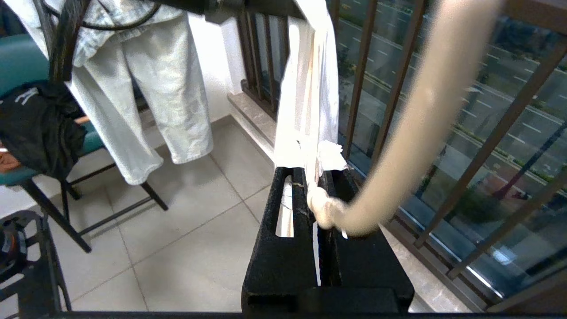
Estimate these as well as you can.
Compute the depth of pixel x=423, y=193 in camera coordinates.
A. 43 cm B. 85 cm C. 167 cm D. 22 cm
B
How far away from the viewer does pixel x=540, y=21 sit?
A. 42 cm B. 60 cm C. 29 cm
A
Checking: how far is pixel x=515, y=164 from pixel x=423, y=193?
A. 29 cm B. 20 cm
A
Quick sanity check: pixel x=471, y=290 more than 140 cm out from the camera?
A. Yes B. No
B
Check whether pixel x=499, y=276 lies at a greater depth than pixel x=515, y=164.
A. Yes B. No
A
